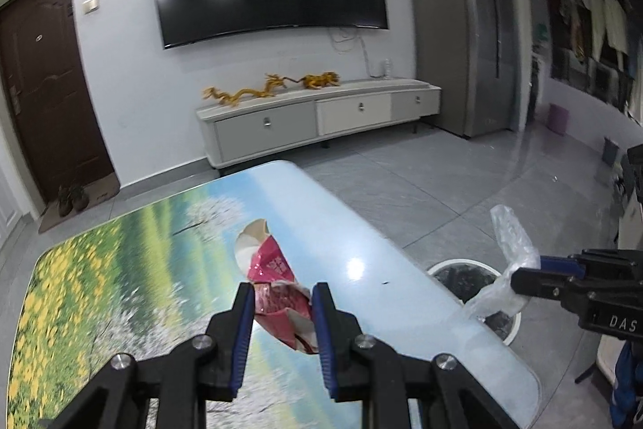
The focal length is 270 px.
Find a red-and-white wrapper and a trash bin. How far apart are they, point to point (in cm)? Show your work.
Red-and-white wrapper: pixel (282, 299), depth ≈ 12.7 cm
Trash bin: pixel (464, 277), depth ≈ 50.6 cm
Gap across the image ≈ 41.5 cm
Depth gap = 50.6 - 12.7 = 37.9 cm
Distance = sqrt(gap across the image^2 + depth gap^2) = sqrt(41.5^2 + 37.9^2) = 56.2 cm
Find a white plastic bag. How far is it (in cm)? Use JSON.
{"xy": [496, 297], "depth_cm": 14.4}
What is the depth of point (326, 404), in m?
0.186
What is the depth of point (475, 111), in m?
1.595
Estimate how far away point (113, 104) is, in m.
1.252
